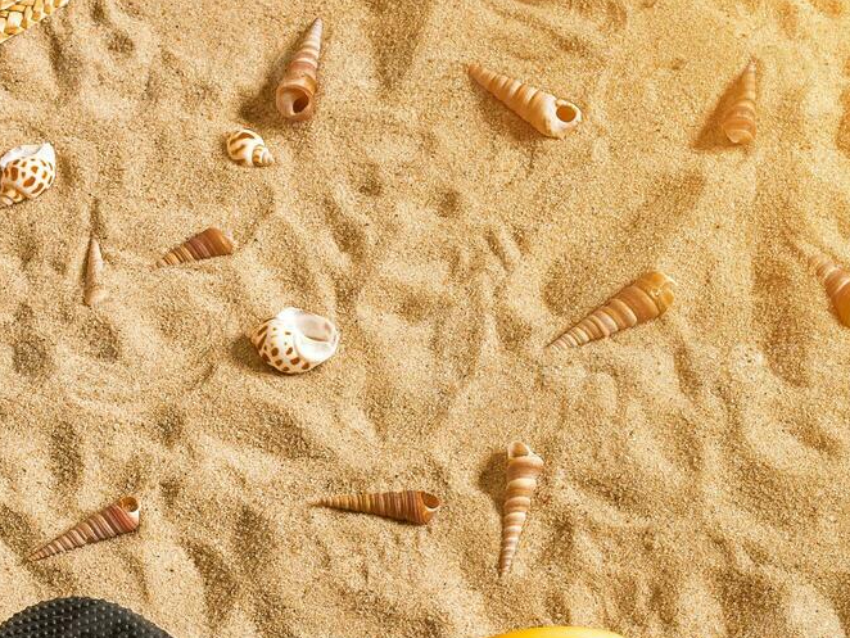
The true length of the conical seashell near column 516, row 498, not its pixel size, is 3.4cm.
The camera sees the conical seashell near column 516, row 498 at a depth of 64.1cm.
